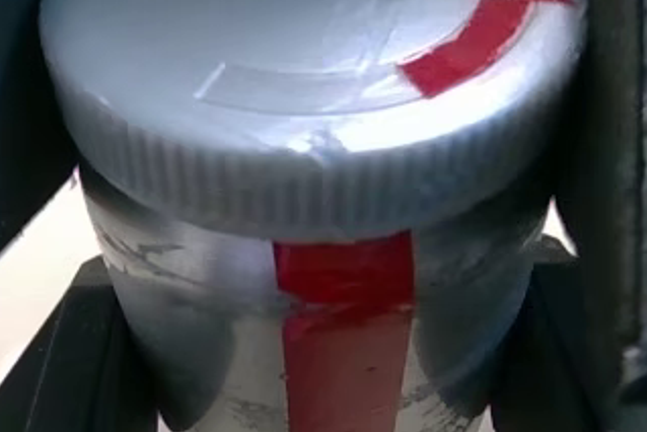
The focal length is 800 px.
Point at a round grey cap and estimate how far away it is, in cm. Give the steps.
Position in the image: (313, 39)
Edge pixels: (43, 40), (583, 40)
Size in pixels = 583 - 43 = 540 px
Actual size ~ 4.8 cm
Depth = focal length * actual size / size in pixels = 800 * 4.8 / 540 = 7.1 cm
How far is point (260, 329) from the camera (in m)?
0.078
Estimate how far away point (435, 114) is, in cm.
6.5
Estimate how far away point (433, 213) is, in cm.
6.9
